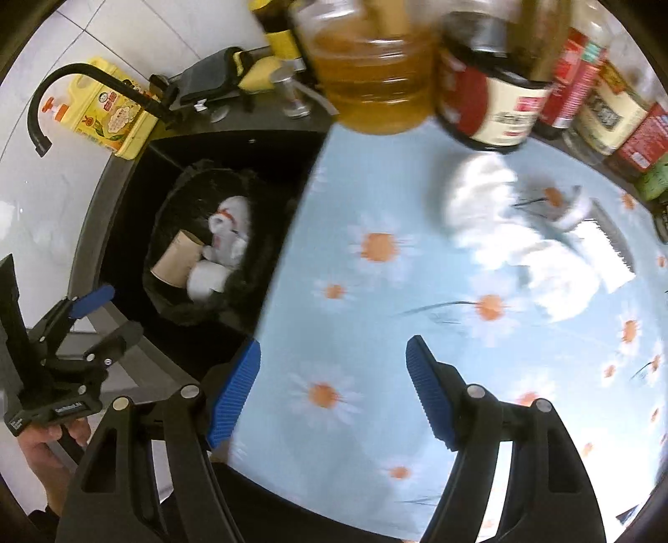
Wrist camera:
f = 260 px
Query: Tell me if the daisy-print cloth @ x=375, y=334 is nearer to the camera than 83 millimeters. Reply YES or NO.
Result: NO
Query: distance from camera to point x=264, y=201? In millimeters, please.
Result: I'd estimate 331 millimeters.
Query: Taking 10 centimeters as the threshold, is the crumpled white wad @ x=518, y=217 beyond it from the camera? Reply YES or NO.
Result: YES
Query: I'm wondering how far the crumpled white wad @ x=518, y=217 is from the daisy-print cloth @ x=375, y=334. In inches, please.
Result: 6.5 inches or so.
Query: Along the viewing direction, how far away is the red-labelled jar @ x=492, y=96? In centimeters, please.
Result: Roughly 12.5 centimeters.
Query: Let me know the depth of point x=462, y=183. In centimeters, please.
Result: The camera is 16.2 centimeters from point x=462, y=183.
